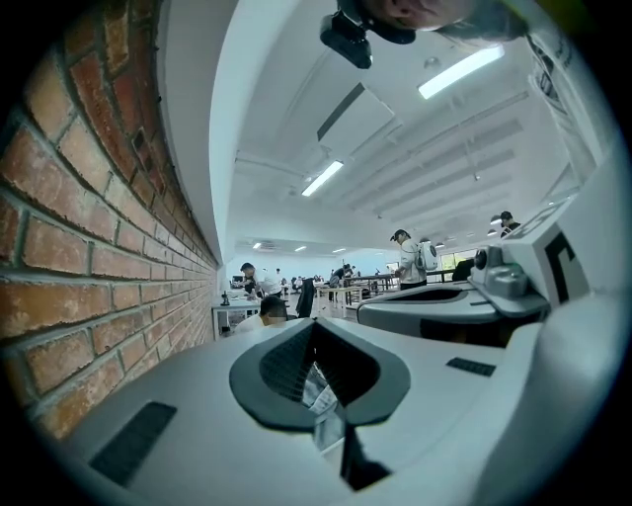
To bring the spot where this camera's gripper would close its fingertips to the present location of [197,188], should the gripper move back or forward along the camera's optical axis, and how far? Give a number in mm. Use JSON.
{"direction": "forward", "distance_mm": 300}

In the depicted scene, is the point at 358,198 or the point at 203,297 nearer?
the point at 203,297

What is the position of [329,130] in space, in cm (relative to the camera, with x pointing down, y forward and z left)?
(-140.0, 148.7, -18.3)

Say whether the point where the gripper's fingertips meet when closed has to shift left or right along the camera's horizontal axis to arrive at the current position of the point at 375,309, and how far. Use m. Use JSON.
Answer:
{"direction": "right", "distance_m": 0.041}

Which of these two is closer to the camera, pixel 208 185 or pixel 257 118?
pixel 208 185

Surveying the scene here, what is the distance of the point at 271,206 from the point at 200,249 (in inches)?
105.61

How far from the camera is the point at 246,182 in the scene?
2710 millimetres

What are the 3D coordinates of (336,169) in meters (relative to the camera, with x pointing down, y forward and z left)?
(-1.297, 2.246, -0.365)

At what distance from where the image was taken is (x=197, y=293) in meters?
0.882

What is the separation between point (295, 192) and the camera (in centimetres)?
318.9

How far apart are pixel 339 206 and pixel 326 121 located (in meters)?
3.056

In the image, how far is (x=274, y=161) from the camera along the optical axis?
2.025m

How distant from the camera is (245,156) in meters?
1.778

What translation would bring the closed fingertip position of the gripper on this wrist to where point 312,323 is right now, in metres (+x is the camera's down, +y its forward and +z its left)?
(-0.002, -0.016, 0.009)

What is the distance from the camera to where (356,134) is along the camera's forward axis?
5.078 ft

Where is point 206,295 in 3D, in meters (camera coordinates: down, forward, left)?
(0.475, 1.292, 1.095)

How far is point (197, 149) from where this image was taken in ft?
0.869

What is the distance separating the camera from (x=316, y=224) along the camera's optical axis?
4.036 metres

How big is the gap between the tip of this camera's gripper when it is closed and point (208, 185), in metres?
0.528

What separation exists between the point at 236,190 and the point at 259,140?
1371 millimetres

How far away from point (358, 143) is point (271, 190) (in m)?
2.116

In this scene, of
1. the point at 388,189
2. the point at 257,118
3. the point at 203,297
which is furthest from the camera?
the point at 388,189

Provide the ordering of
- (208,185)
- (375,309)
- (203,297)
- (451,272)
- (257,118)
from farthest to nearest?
1. (451,272)
2. (257,118)
3. (203,297)
4. (208,185)
5. (375,309)

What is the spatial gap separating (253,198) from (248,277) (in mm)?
1845

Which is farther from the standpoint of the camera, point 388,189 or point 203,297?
point 388,189

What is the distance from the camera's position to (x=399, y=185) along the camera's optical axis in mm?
3537

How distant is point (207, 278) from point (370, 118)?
2.536m
